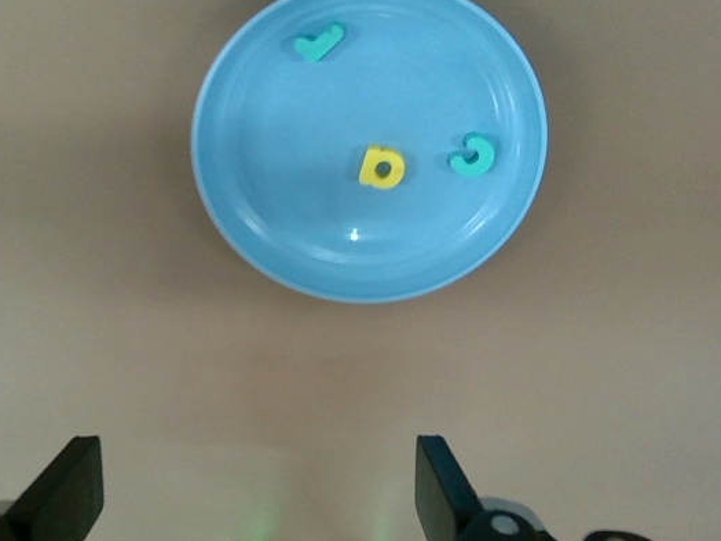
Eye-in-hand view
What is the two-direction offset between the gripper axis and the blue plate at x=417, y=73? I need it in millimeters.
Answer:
right: 77 mm, then up: 144 mm
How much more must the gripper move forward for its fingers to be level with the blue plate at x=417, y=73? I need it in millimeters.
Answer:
around 137 mm
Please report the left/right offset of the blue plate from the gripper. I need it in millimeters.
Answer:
right: 77 mm
